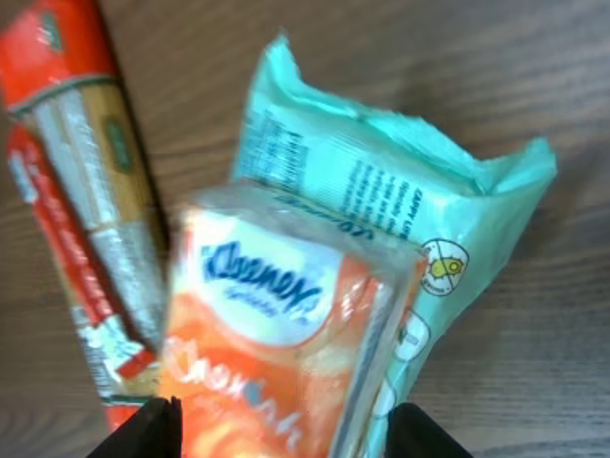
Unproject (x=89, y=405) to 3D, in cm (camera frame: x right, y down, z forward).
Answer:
(-15.5, 12.7, 36.8)

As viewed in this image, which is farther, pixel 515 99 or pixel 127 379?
pixel 127 379

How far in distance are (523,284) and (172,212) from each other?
0.615ft

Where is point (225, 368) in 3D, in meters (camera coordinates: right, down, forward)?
(-0.018, 0.032, 0.120)

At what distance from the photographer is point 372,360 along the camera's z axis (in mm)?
114

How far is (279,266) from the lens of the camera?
107mm

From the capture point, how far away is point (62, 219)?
28.4cm

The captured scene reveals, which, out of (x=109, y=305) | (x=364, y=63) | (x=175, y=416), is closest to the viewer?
(x=175, y=416)

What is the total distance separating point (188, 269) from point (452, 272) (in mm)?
59

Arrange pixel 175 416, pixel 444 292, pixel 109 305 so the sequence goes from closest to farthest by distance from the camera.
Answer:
pixel 175 416 < pixel 444 292 < pixel 109 305

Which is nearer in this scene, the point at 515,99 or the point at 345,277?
the point at 345,277

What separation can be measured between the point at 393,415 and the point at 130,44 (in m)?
0.27

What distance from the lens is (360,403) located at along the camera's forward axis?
0.12 metres

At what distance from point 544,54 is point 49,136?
9.72 inches

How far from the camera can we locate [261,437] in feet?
0.40

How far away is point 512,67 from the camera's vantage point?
202 millimetres

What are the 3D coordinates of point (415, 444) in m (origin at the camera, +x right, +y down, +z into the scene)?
(0.016, 0.031, 0.076)

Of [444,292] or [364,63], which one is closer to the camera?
[444,292]

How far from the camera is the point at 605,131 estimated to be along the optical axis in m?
0.19

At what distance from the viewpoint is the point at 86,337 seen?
0.31 meters

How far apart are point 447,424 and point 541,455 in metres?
0.04

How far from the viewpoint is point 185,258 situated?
4.75 inches

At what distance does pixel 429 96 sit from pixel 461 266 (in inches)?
4.86
